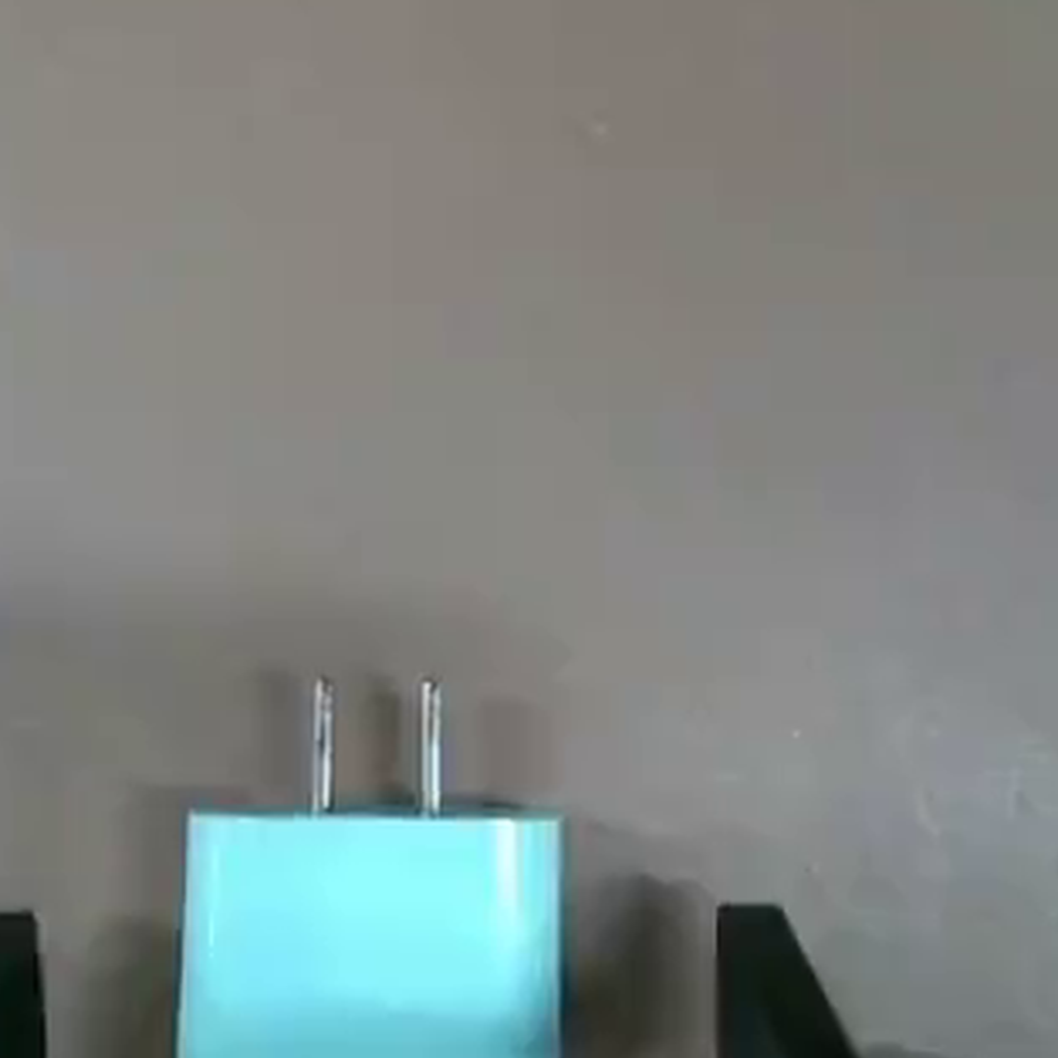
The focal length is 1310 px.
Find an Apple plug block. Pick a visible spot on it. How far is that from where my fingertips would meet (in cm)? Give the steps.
Where the fingertips would meet: pixel (389, 930), depth ≈ 15.6 cm
Apple plug block: pixel (373, 1039), depth ≈ 14.0 cm
Forward = object depth − fingertip depth = 14.0 − 15.6 = -1.6 cm
Right of the fingertips ≈ -0.1 cm
Down from the fingertips ≈ 0.6 cm
Distance = √(forward² + right² + down²) = √((-1.6)² + (-0.1)² + 0.6²) = 1.7 cm
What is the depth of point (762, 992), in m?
0.122
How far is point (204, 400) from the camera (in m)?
0.178
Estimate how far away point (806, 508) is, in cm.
17.4
